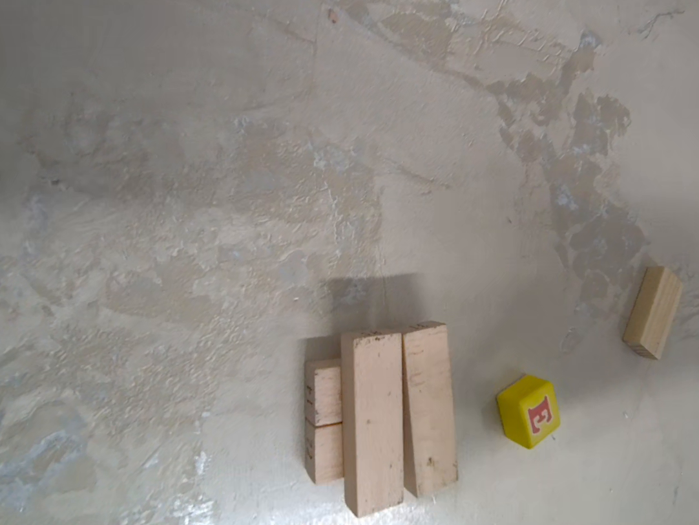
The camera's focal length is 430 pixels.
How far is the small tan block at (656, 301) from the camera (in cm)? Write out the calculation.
True size ≈ 6.5 cm
Edge pixels: (639, 354), (668, 267)
Apparent size = √((668 - 639)² + (354 - 267)²) = 92 px
Distance from the camera = focal length · true size / apparent size = 430 · 6.5 / 92 = 30.4 cm
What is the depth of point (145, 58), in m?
0.172
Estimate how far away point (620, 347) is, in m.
0.324
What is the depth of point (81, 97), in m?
0.162
